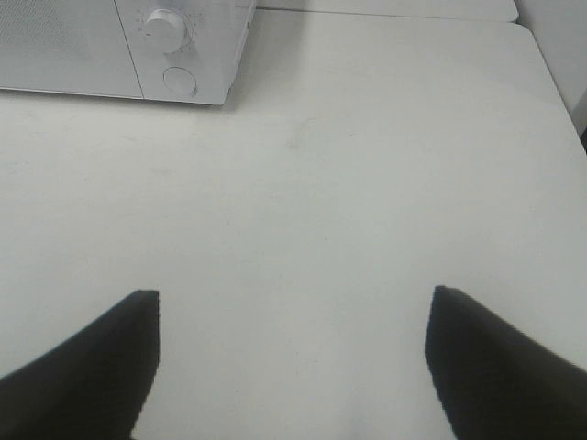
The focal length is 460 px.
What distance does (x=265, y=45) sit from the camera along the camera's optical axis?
0.62 meters

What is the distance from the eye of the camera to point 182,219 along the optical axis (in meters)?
0.44

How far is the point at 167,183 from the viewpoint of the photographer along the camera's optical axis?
1.525ft

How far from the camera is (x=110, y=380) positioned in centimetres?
9.0

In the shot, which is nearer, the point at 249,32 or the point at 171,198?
the point at 171,198

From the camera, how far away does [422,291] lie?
1.277 ft

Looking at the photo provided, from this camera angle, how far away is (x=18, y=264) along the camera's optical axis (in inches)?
15.93

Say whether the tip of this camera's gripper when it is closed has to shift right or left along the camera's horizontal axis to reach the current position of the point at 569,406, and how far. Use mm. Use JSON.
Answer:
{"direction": "right", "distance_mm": 40}

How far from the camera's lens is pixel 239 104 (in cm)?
54.6

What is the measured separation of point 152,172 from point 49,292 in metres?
0.15

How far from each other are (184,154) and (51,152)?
14.0 cm

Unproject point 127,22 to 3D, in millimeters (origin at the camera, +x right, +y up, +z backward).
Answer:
(-161, 175, -449)

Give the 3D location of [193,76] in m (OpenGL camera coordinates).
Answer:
(-0.108, 0.135, -0.491)

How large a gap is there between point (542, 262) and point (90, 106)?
50.4 centimetres

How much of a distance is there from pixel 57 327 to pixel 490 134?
0.47 meters

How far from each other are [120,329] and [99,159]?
0.43 m

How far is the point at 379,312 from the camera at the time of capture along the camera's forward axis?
0.38m

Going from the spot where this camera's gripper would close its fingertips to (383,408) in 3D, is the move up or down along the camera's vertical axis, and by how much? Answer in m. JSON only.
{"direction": "down", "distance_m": 0.116}

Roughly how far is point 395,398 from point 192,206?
0.25 metres

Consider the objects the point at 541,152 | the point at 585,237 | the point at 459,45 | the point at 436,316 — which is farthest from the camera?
the point at 459,45

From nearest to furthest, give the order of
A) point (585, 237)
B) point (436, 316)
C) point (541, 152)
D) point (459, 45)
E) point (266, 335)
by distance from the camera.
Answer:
point (436, 316), point (266, 335), point (585, 237), point (541, 152), point (459, 45)

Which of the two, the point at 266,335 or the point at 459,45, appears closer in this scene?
the point at 266,335

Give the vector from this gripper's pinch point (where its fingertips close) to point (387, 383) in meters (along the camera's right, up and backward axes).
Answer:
(0.069, -0.103, -0.220)

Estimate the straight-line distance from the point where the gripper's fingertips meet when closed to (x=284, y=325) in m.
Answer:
0.26

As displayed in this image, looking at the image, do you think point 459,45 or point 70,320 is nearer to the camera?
point 70,320

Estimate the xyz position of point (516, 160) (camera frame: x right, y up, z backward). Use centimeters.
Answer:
(23.8, 4.4, -49.2)

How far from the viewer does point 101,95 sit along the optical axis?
0.53 meters
